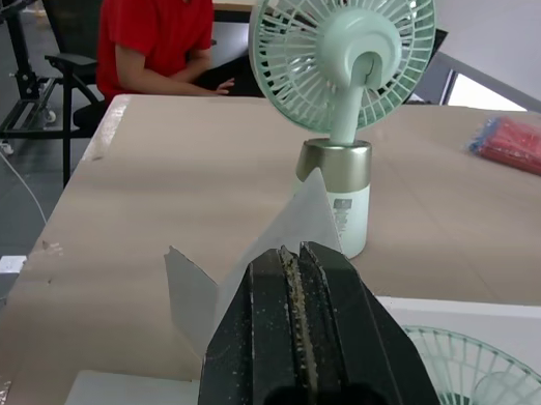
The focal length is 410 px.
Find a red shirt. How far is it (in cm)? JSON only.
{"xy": [148, 19], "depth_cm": 102.5}
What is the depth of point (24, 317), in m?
0.28
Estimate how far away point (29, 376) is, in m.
0.25
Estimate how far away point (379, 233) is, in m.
0.39
